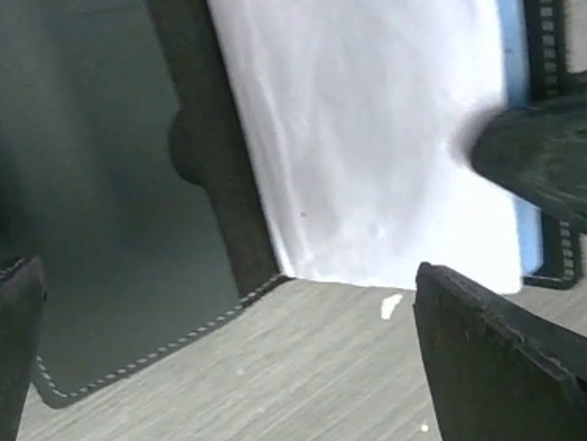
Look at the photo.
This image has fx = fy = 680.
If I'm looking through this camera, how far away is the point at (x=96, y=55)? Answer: About 156 millimetres
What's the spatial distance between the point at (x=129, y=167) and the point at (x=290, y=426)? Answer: About 115 millimetres
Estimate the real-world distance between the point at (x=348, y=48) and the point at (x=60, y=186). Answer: About 75 millimetres
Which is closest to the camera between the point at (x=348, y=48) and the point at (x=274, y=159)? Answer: The point at (x=348, y=48)
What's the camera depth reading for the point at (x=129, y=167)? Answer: About 168 millimetres
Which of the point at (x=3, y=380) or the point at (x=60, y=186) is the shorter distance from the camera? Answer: The point at (x=3, y=380)
